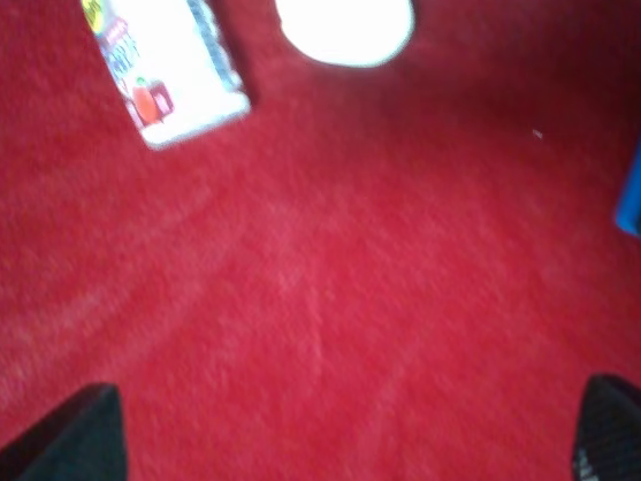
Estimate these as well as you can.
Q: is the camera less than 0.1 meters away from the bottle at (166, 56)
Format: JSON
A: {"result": false}
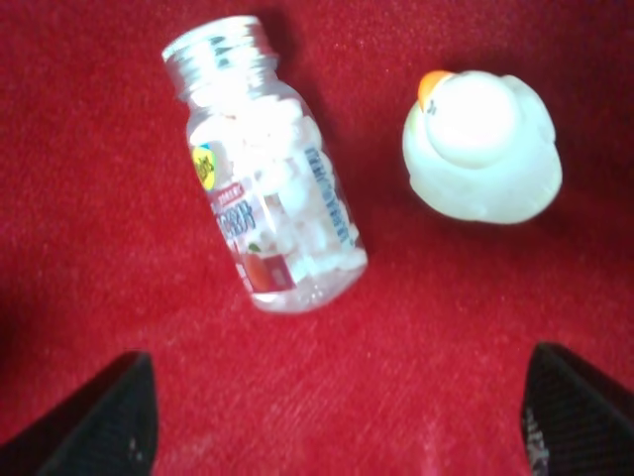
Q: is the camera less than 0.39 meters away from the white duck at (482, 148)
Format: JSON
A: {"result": true}
